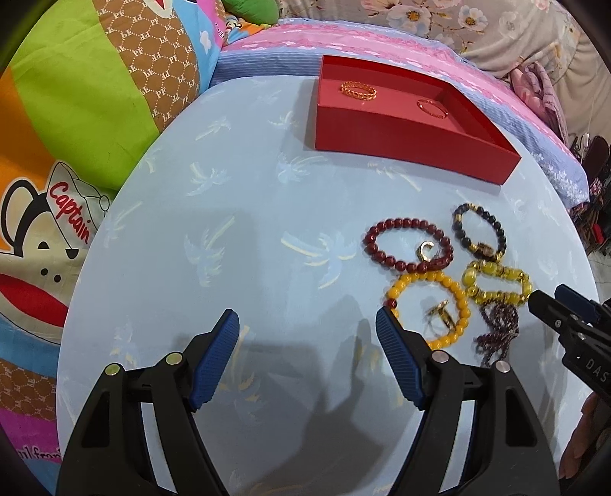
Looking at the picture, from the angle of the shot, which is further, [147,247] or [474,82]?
[474,82]

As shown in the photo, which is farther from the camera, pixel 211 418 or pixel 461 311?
pixel 461 311

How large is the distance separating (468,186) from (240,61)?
18.43 inches

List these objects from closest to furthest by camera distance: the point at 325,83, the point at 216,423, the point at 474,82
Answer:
the point at 216,423 < the point at 325,83 < the point at 474,82

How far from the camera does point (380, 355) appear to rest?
4.83 inches

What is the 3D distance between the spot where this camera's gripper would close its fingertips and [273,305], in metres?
0.02

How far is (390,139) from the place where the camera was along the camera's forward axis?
0.626 ft

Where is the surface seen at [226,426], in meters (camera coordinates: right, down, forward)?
(-0.044, 0.099, 0.097)

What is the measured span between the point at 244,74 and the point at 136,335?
492mm

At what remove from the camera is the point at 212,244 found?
6.17 inches

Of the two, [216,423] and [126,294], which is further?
[126,294]

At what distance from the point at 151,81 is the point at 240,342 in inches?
12.90

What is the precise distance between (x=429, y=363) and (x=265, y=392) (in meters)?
0.09

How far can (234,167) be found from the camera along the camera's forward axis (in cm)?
19.9

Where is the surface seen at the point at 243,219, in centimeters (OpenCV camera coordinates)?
(-4.6, -2.1, 16.9)

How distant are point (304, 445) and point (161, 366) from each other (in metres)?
0.09

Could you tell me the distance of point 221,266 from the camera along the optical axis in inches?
5.85

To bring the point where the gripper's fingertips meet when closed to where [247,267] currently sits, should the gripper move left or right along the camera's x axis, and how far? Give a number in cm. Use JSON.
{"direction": "left", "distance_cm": 3.8}

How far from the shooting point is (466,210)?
180 millimetres

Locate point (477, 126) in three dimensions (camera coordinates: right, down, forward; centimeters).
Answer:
(25.2, -17.7, 24.0)

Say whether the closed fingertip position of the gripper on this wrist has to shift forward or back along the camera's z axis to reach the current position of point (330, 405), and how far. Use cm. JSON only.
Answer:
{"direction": "back", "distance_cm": 2.3}

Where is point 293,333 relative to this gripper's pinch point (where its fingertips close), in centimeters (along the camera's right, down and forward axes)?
(-0.7, 1.4, -0.2)

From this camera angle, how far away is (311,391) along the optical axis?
0.11 m

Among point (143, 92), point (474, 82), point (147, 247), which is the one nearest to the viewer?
point (147, 247)

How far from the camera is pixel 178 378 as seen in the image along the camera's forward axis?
62mm

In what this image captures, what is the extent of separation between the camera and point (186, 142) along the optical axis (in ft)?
0.73

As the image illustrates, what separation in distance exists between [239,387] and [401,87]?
0.47 metres
